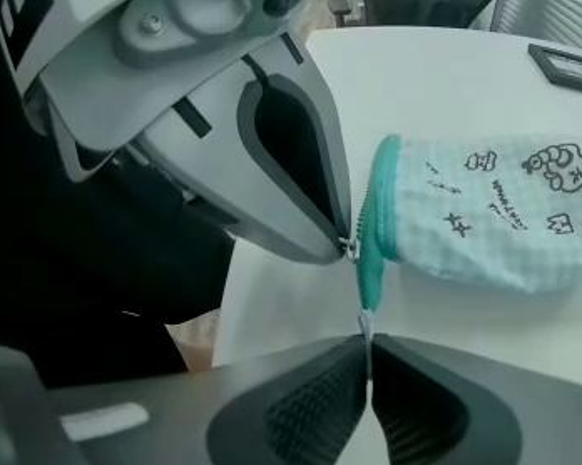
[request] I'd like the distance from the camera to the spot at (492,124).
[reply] 0.190m from the camera.
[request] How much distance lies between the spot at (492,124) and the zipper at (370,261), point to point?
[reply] About 0.215m.
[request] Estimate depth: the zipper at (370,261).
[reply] Roughly 0.128m from the viewpoint.
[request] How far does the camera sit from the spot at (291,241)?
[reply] The spot at (291,241) sits about 0.106m away.
